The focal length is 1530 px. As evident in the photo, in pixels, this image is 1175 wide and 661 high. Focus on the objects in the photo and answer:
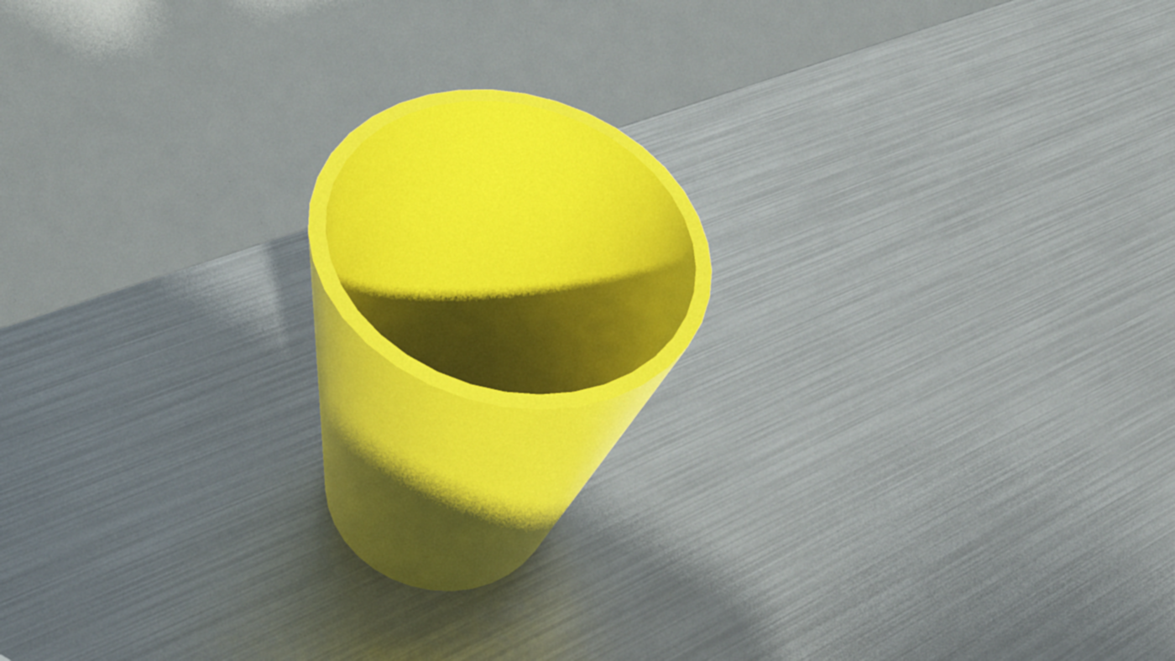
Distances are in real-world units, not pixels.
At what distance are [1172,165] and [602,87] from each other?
108.2cm

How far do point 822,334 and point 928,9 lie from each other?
1.41m

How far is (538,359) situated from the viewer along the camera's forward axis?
0.34m

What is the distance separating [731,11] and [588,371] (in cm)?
136.9

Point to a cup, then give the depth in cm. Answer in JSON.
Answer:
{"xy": [494, 299], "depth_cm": 33.8}

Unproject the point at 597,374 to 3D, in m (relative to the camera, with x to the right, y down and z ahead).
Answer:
(0.002, 0.009, 0.326)

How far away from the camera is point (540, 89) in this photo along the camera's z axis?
150.7 cm

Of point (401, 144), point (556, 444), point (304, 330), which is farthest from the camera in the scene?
point (304, 330)

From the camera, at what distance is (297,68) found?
4.756ft

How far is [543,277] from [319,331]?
2.49 inches

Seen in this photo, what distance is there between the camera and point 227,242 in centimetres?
131.1

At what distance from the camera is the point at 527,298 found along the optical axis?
335 mm

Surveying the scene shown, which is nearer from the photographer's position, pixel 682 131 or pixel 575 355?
pixel 575 355

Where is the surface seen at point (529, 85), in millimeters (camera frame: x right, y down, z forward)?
(-57, -241, 1507)

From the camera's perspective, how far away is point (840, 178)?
44.0cm

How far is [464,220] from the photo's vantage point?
320 mm

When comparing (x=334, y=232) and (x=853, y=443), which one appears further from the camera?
(x=853, y=443)

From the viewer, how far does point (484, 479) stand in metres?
0.28
